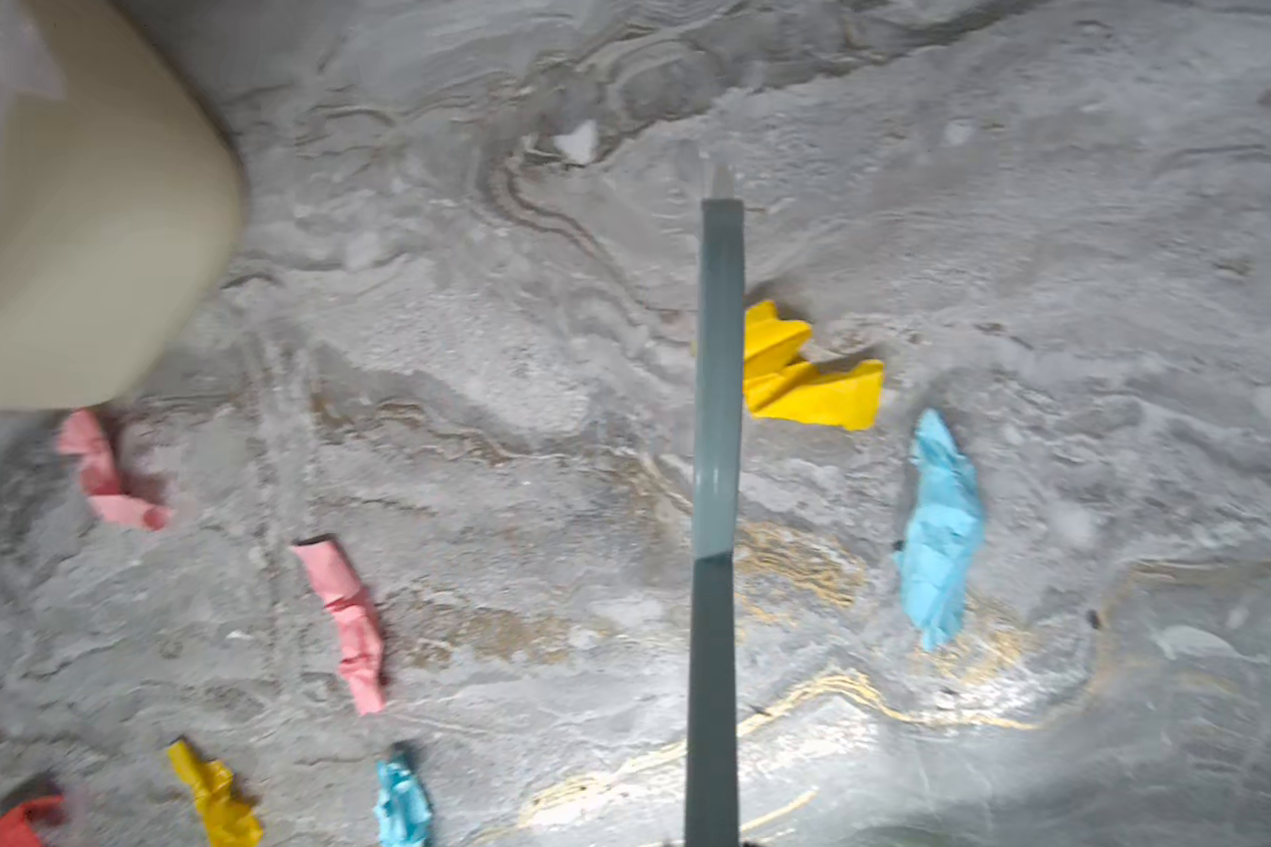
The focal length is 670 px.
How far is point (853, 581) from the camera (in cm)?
32.9
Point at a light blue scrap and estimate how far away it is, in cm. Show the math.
Location: (946, 522)
Edge pixels: (925, 649), (954, 441)
Span in pixels = sqrt((954 - 925)^2 + (649 - 441)^2) = 210 px
Physical span: about 9.0 cm
Distance from the camera = focal length * physical span / span in pixels = 670 * 9.0 / 210 = 28.7 cm
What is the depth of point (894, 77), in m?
0.302
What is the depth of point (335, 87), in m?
0.355
